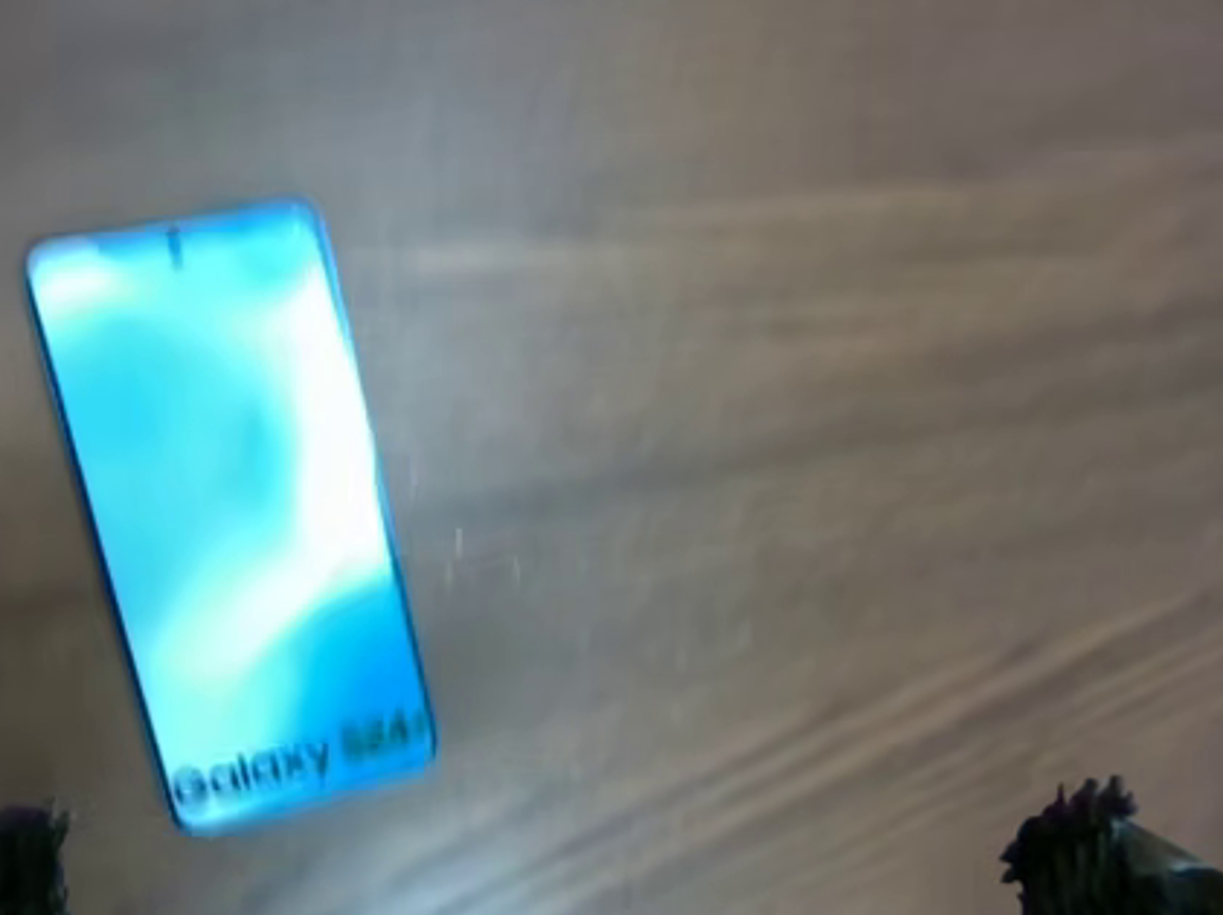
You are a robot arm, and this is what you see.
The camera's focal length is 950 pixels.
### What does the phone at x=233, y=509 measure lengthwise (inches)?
6.2 in.

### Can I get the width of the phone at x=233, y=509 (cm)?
7.5 cm.

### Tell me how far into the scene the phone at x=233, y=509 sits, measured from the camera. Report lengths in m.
0.247 m.

